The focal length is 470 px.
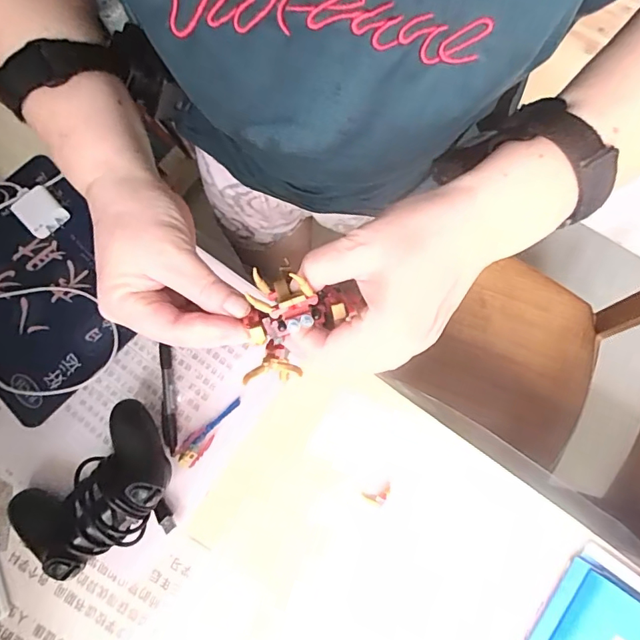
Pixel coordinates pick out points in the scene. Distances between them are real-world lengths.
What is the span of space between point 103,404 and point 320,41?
39.0 centimetres

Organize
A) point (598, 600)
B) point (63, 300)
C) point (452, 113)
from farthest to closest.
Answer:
point (63, 300)
point (598, 600)
point (452, 113)

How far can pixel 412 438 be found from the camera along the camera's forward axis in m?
0.444

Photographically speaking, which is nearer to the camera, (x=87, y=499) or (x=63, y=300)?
(x=87, y=499)

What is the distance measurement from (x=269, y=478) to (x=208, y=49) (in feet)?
1.154

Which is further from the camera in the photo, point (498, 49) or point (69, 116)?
point (69, 116)

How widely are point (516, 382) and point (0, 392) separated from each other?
711 mm

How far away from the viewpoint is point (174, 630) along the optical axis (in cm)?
41.3

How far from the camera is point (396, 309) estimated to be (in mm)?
241

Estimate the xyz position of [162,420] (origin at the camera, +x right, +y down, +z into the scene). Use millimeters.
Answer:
(-155, 99, 458)

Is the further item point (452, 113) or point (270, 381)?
point (270, 381)

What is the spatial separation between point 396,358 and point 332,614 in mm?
285

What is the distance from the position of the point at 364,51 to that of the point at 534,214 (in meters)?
0.124

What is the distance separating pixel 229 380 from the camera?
47.2cm

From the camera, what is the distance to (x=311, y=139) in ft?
1.030

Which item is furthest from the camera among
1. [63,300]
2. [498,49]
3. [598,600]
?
[63,300]

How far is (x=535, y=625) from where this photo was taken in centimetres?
39.8

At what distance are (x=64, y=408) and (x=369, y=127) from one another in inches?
15.66

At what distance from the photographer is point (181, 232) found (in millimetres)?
279

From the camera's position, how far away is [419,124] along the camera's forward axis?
278mm

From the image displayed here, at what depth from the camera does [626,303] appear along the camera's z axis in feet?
2.458

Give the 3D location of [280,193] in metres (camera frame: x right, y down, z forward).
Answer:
(-0.044, -0.143, 0.527)

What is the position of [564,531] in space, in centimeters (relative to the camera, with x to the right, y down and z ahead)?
(21.8, 18.9, 41.3)
